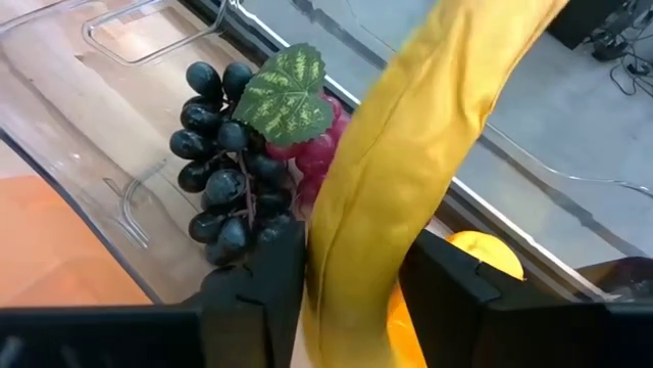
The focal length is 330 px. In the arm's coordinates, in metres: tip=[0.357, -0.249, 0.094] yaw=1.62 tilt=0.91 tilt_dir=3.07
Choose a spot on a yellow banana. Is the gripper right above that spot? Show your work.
Yellow banana: at (409, 143)
Spot straight below the gripper: (356, 237)
Gap right in the picture ~ 0.002 m
Gap up in the picture ~ 0.006 m
Picture right, in the arm's axes = (cos(yaw), sin(yaw)) = (cos(1.62), sin(1.62)) = (-0.049, 0.999)
Picture up, in the arm's axes = (-sin(yaw), cos(yaw)) = (-0.999, -0.049)
Move = gap right * picture right + gap up * picture up = 0.002 * (-0.049, 0.999) + 0.006 * (-0.999, -0.049) = (-0.006, 0.002) m
Goal = tip + move = (0.357, -0.249) + (-0.006, 0.002) = (0.351, -0.247) m
Length of the move = sqrt((-0.006)**2 + 0.002**2) = 0.006 m
Lined up (within 0.02 m)? 0.006 < 0.02, so yes
